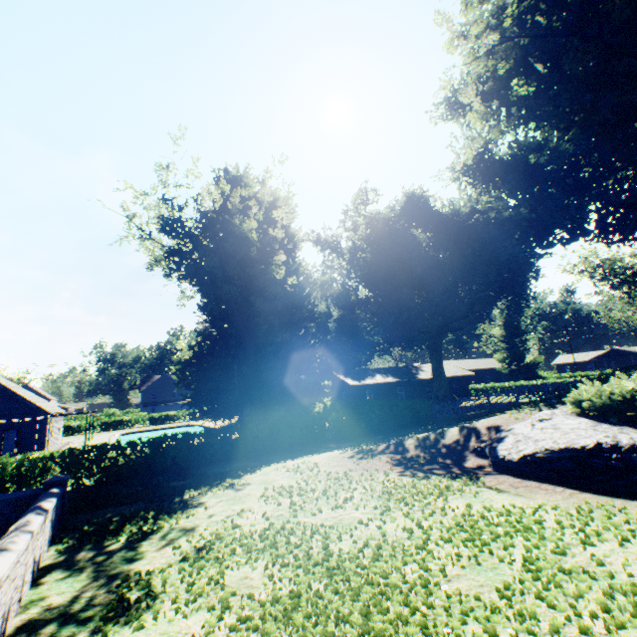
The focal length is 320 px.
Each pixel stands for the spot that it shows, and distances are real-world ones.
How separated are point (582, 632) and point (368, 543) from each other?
2.73 m

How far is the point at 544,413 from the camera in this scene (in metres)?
9.13

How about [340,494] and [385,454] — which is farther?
[385,454]

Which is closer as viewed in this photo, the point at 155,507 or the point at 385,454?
the point at 155,507

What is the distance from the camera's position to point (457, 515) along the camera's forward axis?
5832 millimetres

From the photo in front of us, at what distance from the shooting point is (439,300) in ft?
126

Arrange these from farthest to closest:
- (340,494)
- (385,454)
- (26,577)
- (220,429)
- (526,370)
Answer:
(526,370)
(220,429)
(385,454)
(340,494)
(26,577)

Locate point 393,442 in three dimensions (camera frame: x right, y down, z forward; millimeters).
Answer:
(2923, 4821, 12391)

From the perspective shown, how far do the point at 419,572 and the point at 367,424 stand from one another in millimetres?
18709

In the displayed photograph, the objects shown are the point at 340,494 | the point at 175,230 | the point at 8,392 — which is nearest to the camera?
the point at 340,494

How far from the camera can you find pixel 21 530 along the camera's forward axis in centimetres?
461

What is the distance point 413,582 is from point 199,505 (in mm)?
5788

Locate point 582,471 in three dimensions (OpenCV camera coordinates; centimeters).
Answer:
(577, 333, 695)

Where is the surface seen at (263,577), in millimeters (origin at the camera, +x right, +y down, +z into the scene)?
(-790, 3708, 4555)

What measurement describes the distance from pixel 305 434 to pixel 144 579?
51.5 ft

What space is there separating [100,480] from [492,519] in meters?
16.0

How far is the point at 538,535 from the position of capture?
4.92 m

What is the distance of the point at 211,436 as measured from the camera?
679 inches

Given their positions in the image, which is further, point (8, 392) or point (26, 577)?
point (8, 392)

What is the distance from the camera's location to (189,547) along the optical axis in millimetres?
5672

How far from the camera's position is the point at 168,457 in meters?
15.8

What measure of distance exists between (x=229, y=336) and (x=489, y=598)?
2433cm

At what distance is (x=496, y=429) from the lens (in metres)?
10.6
